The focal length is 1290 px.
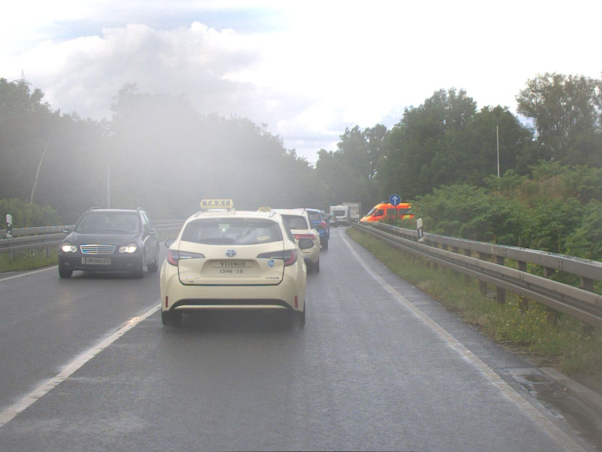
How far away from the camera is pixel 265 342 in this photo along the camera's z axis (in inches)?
571

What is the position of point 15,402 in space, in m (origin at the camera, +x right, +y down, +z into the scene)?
(-2.22, 1.36, 10.05)

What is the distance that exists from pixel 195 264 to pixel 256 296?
80 centimetres

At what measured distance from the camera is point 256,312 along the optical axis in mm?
14706

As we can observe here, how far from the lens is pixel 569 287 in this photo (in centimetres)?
1342

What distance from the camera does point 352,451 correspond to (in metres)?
8.24

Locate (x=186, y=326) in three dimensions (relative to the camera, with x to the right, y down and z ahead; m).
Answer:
(-1.37, 1.19, 15.41)

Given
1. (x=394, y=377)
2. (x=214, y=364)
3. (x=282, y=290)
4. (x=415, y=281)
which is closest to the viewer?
(x=394, y=377)

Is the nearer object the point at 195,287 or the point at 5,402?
the point at 5,402

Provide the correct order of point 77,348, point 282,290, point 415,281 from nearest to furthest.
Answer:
point 77,348 → point 282,290 → point 415,281

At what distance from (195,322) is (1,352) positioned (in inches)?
97.7

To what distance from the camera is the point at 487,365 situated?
12541 mm

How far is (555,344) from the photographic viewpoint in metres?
13.8

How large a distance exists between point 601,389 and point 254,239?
256 inches

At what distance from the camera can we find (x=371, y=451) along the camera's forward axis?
323 inches

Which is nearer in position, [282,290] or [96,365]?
[96,365]

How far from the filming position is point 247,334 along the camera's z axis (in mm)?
15097

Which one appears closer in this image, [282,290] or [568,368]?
[568,368]

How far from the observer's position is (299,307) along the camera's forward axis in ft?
48.6

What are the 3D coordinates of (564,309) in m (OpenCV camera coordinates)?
(2.79, 0.87, 13.62)

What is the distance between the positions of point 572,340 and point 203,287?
416cm

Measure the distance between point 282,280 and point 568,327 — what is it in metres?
3.50

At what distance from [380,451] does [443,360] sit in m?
4.92
